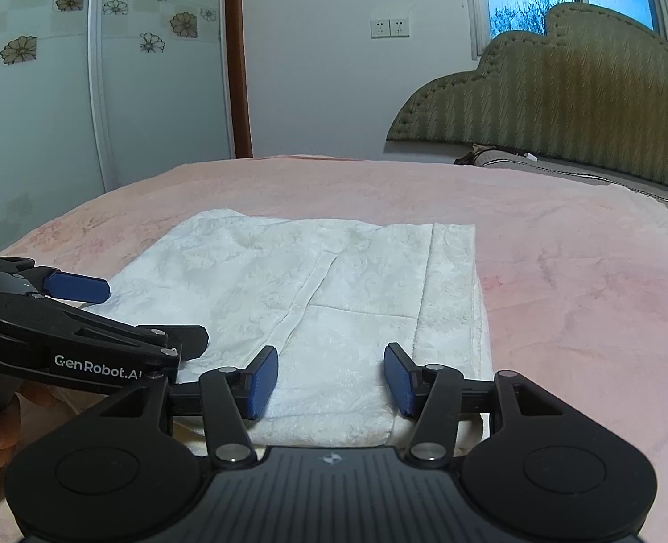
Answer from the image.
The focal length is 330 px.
What's farther from the viewpoint: the surface at (355, 154) or the surface at (218, 163)? -> the surface at (355, 154)
What's farther from the viewpoint: the surface at (436, 400) or the surface at (529, 126)? -> the surface at (529, 126)
What's farther from the viewpoint: the surface at (283, 380) or the surface at (608, 177)? -> the surface at (608, 177)
Estimate the distance from the camera to the surface at (543, 65). I need it in inches. -> 37.9 inches
Compute the norm of the vector from the surface at (529, 126) to the surface at (543, 65). I need it in inches. -> 11.5 inches
